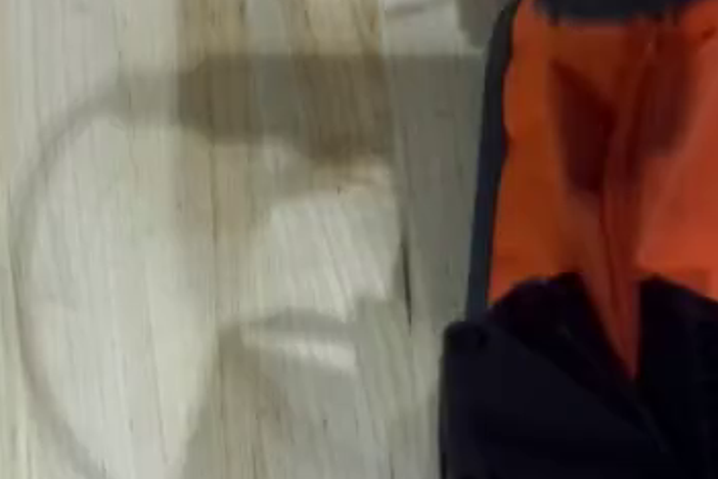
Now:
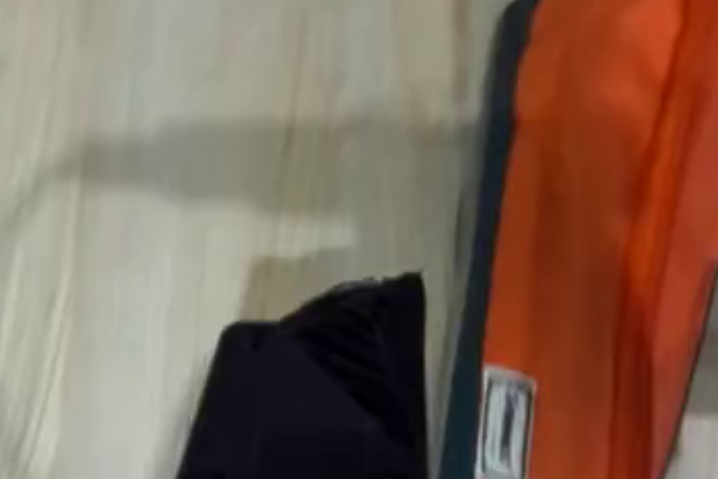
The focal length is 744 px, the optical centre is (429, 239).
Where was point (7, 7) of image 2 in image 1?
out of view
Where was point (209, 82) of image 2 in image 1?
[122, 180]
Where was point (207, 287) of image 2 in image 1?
[163, 387]
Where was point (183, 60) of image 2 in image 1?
[90, 162]
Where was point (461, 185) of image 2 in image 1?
[400, 238]
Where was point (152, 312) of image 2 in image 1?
[113, 421]
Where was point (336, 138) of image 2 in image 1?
[262, 213]
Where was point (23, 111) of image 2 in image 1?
out of view
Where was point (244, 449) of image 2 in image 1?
on the gripper
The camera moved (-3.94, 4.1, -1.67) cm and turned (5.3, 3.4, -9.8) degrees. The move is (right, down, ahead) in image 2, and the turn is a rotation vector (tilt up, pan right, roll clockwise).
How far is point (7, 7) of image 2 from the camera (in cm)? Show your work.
Match in image 1: out of view, so can't triangulate
Depth by eye ≈ 26.7 cm
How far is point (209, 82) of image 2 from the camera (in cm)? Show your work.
Match in image 1: (122, 180)
Lens distortion: small
With the camera's turn undone = (122, 180) rotated by (-5.3, -3.4, 9.8) degrees = (80, 192)
Parallax in x = 80 − 209 = -129 px
Pixels from centre = 80 − 429 = -349 px
Depth = (focal length × move right − pixels from centre × move ahead) / parallax = (744 × (-3.94) − (-349) × (-1.67)) / (-129) = (-2931.36 − 582.83) / (-129) = -3514.19 / (-129) = 27.2 cm
